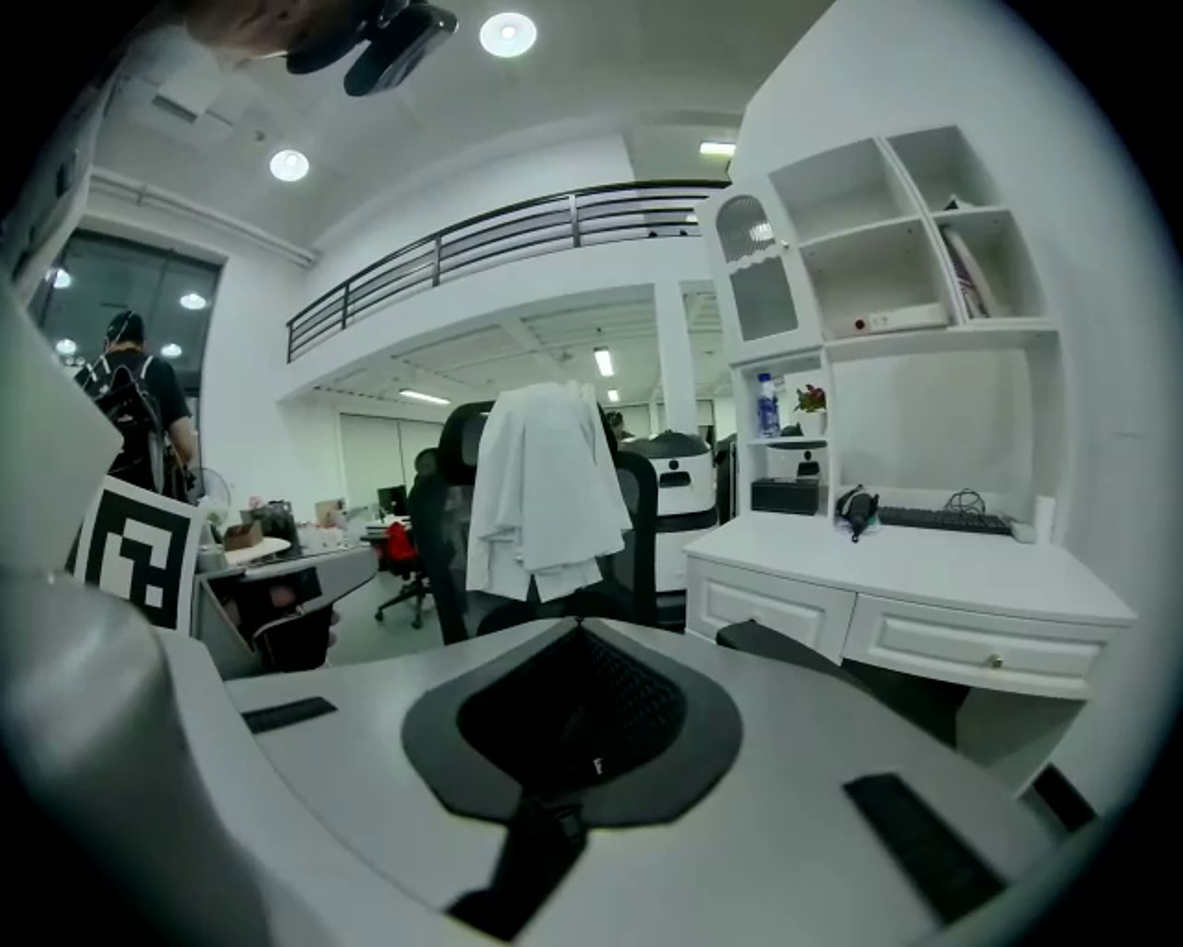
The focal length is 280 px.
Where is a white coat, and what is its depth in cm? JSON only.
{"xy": [546, 491], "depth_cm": 47.9}
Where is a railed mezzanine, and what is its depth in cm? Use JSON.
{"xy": [498, 243], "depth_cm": 226.4}
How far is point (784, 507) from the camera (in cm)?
80.0
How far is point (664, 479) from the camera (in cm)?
146.2
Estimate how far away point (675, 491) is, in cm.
144.8
